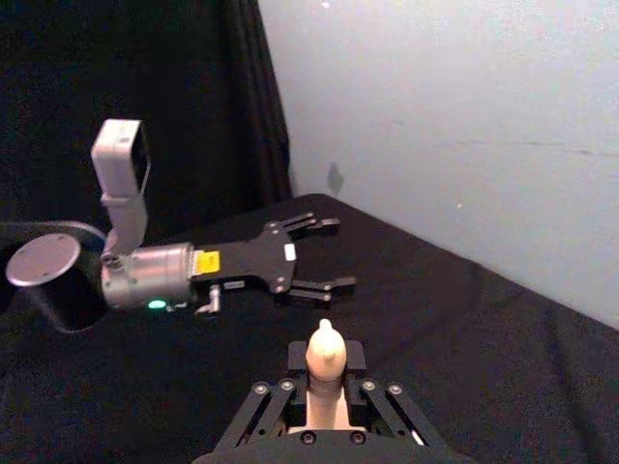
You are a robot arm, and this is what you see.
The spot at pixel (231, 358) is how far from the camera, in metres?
0.430 m
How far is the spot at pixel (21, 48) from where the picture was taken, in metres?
0.717 m
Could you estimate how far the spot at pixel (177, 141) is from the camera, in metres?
0.898 m
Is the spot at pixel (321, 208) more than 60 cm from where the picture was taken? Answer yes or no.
Yes
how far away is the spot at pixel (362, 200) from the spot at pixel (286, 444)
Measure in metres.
0.676 m
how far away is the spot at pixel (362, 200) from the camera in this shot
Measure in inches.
29.6 in
